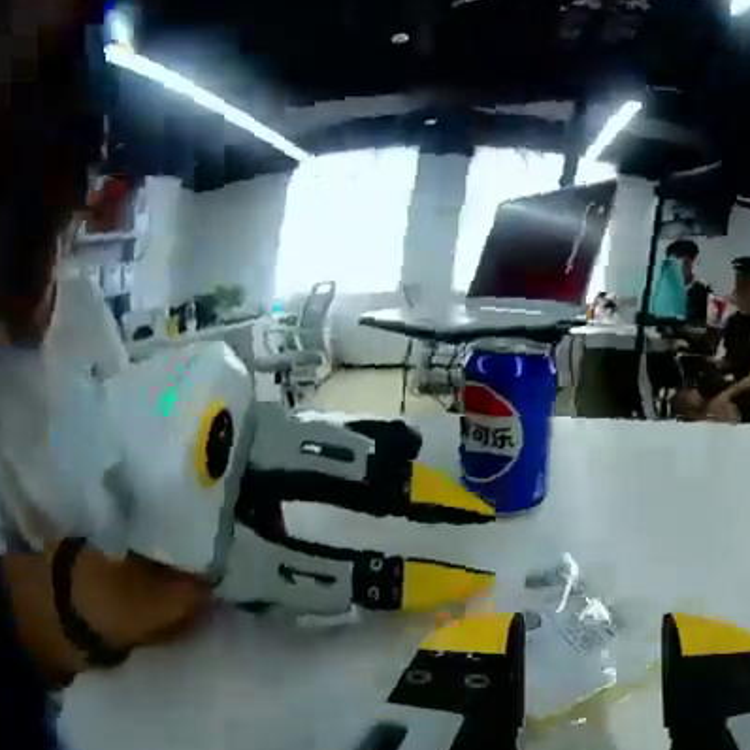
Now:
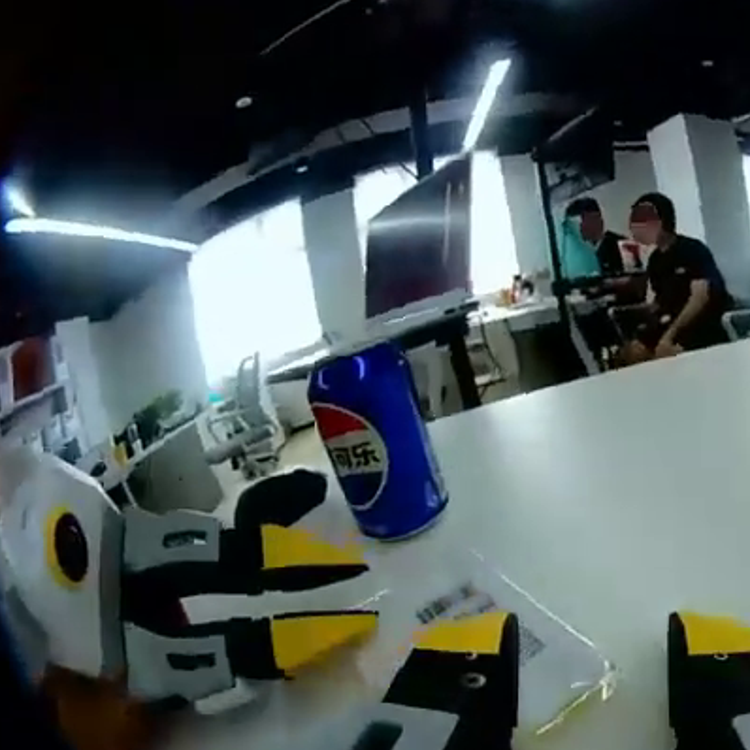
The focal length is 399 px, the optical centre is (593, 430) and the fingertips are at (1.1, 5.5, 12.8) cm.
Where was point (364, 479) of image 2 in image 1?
[493, 458]
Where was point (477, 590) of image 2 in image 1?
[566, 577]
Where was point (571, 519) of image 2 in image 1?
[635, 539]
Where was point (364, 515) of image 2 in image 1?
[480, 486]
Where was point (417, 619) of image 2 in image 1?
[523, 586]
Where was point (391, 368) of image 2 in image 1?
[543, 373]
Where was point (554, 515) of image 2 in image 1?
[624, 533]
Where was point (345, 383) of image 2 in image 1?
[502, 374]
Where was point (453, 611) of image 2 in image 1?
[552, 589]
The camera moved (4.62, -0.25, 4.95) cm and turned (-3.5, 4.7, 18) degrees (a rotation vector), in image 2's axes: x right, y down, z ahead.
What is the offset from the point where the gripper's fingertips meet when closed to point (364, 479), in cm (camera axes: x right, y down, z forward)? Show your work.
In image 1: (493, 458)
Lens distortion: too large to triangulate
Estimated depth ≈ 18.9 cm
Right of the camera ≈ -12.3 cm
Down from the camera ≈ 2.6 cm
Offset = (right, down, depth) - fingertips = (-12.3, 2.6, 18.9) - (1.1, 5.5, 12.8) = (-13.4, -2.9, 6.1) cm
Between the fingers? no
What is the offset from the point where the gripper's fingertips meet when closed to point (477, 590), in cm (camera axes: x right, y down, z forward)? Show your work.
In image 1: (566, 577)
Lens distortion: too large to triangulate
Estimated depth ≈ 16.1 cm
Right of the camera ≈ -5.1 cm
Down from the camera ≈ 7.1 cm
Offset = (right, down, depth) - fingertips = (-5.1, 7.1, 16.1) - (1.1, 5.5, 12.8) = (-6.2, 1.6, 3.3) cm
Between the fingers? no
